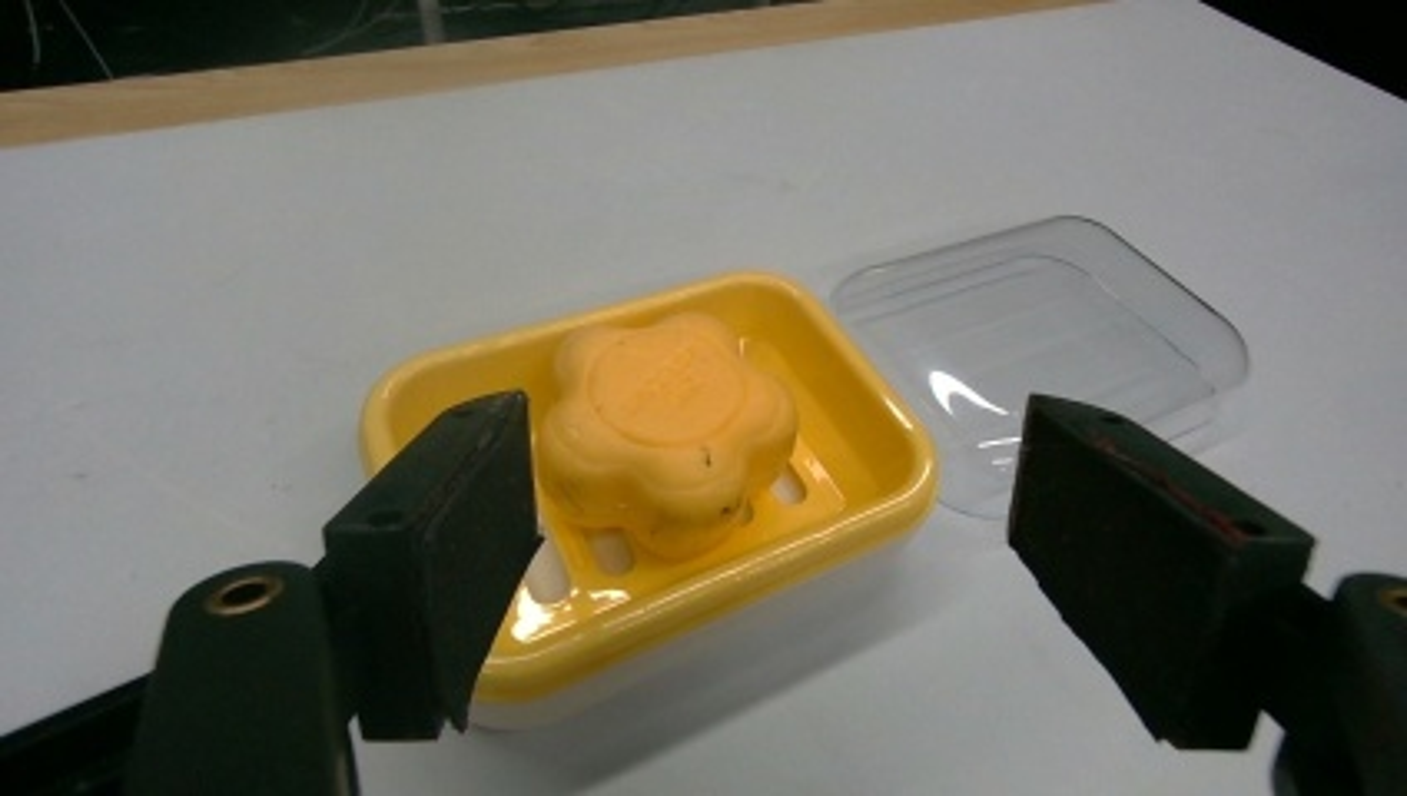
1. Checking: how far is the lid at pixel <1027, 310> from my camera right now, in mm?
It's 276mm away.
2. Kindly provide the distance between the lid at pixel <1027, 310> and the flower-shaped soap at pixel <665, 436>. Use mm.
Just about 179mm.
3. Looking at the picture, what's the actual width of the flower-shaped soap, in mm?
Probably around 57mm.
